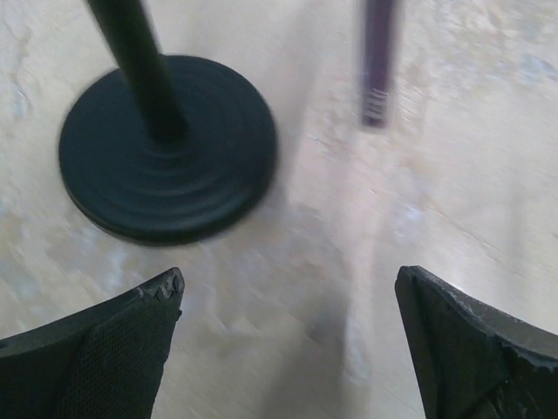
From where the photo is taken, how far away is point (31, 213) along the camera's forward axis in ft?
0.65

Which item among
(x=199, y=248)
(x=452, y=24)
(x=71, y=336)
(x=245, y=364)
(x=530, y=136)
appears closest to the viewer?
(x=71, y=336)

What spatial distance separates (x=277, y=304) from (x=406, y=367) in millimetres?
69

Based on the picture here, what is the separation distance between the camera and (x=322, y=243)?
195 mm

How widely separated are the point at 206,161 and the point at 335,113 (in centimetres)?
8.4

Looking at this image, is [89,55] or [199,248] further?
[89,55]

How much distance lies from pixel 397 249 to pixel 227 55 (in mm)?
159

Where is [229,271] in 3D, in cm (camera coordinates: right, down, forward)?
(-2.4, 3.1, 18.8)

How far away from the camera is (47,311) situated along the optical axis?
0.589 ft

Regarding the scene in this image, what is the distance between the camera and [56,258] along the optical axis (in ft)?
0.62

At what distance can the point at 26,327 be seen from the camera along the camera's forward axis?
177 millimetres

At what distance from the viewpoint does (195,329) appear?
0.583 feet

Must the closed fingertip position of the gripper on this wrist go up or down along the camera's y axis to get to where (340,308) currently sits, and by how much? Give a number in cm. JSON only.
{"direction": "down", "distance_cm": 2.2}

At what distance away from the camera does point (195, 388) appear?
6.62 inches

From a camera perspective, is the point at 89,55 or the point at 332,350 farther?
the point at 89,55

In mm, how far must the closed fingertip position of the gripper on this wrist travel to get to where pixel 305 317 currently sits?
42

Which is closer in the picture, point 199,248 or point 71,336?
point 71,336

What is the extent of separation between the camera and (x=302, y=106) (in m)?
0.23

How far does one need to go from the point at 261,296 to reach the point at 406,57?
0.19 m

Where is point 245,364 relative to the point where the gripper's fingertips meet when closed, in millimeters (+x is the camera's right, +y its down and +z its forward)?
(-23, 44, 24)

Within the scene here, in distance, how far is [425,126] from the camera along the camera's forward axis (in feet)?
0.74

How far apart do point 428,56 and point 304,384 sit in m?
0.22

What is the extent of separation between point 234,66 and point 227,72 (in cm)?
1.4

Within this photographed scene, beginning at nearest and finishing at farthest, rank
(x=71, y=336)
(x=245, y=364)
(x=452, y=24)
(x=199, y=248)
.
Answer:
(x=71, y=336), (x=245, y=364), (x=199, y=248), (x=452, y=24)

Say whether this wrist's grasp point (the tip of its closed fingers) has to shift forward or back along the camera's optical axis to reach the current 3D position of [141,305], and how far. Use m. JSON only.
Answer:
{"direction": "back", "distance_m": 0.028}

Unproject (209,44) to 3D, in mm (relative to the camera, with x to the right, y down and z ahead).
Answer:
(-43, -104, 244)

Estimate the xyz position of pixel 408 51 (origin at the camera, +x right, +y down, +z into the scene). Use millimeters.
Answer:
(89, -108, 250)
